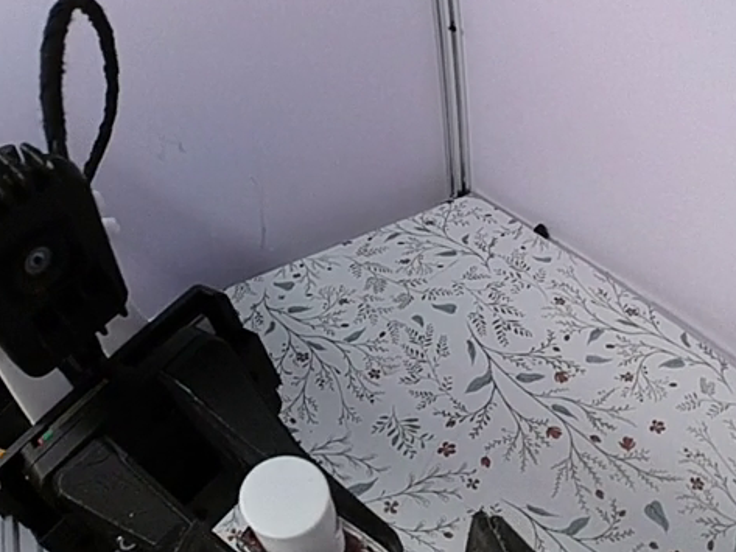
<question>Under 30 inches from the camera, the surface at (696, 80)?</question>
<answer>Yes</answer>
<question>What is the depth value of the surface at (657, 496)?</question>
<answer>Around 15.6 inches.</answer>
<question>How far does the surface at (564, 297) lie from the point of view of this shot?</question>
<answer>It's about 25.0 inches away.</answer>
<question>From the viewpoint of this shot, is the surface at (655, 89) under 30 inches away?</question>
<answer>Yes</answer>
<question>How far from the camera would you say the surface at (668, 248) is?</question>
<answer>I'd estimate 22.7 inches.</answer>
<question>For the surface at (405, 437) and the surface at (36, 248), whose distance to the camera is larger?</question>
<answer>The surface at (405, 437).</answer>
